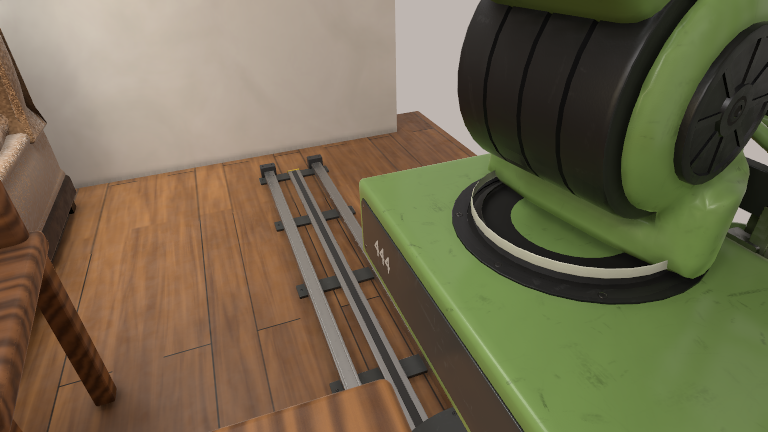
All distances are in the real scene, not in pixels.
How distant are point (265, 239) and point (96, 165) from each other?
39.73 inches

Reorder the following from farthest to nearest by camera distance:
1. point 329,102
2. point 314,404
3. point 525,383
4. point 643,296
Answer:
point 329,102 > point 314,404 > point 643,296 > point 525,383

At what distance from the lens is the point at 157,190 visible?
213.8 cm

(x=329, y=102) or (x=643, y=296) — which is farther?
(x=329, y=102)

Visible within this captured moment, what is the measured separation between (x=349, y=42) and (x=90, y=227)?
4.663 ft

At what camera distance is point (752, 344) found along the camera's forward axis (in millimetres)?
239

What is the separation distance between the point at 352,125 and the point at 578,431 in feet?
7.905

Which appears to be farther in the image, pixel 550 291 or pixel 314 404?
pixel 314 404

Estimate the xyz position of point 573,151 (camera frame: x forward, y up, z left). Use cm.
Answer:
(23.5, 3.3, -9.6)

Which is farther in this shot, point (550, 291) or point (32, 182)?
point (32, 182)

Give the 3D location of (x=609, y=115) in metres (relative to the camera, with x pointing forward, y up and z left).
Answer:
(0.211, 0.045, -0.102)

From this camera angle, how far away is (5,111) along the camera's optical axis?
1.617 m

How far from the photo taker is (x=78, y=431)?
1123 mm

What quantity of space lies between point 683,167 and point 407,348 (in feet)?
3.794

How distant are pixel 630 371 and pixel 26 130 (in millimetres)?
2020

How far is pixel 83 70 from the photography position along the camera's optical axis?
195.7cm

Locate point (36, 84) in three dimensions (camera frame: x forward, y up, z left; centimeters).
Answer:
(192.2, 54.2, 143.2)

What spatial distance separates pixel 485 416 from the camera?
250 mm

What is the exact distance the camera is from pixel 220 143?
231.6cm

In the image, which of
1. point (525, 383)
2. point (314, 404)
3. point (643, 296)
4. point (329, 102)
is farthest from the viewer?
point (329, 102)

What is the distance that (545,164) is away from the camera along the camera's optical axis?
0.263 metres

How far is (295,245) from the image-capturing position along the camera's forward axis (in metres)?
1.675

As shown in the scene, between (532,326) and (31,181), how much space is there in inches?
71.61
